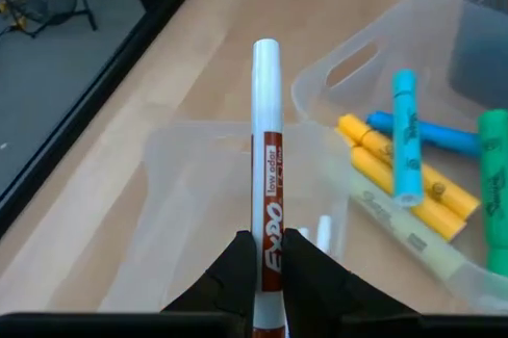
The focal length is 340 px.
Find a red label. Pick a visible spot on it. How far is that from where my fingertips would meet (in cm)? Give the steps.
Where the fingertips would meet: at (268, 249), depth ~ 11.0 cm
Red label: at (272, 233), depth ~ 10.1 cm
Ahead = object depth - fingertip depth = 10.1 - 11.0 = -0.9 cm
Right of the fingertips ~ 0.0 cm
Down from the fingertips ~ -0.6 cm
Straight-line distance = sqrt(ahead**2 + right**2 + down**2) = sqrt((-0.9)**2 + 0.0**2 + (-0.6)**2) = 1.1 cm
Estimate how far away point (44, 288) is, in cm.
29.8
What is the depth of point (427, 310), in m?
0.218
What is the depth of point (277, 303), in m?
0.097
